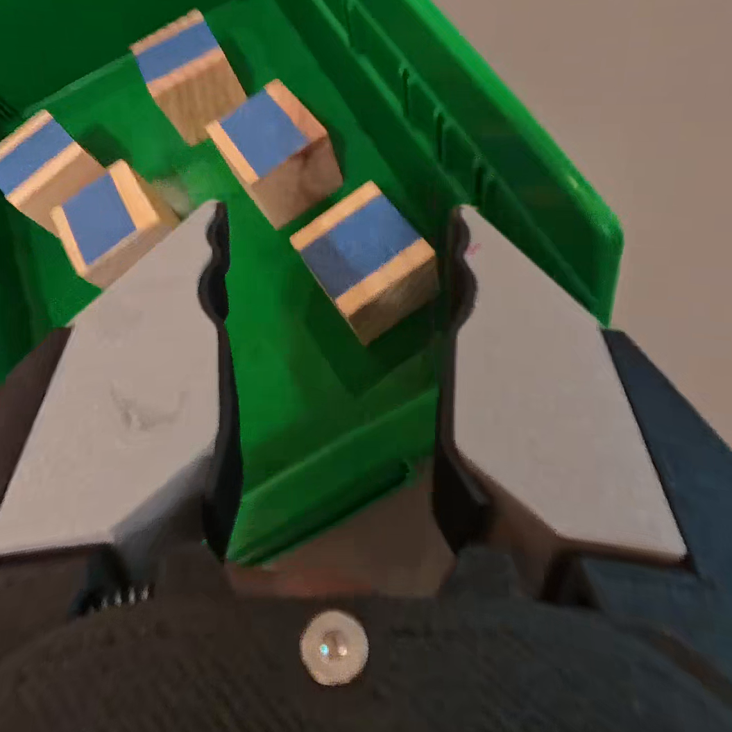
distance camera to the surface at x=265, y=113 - 21.7 centimetres
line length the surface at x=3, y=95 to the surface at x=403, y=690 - 35.7 centimetres
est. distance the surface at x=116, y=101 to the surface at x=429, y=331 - 22.2 centimetres
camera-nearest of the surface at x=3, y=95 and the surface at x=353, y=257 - The surface at x=353, y=257
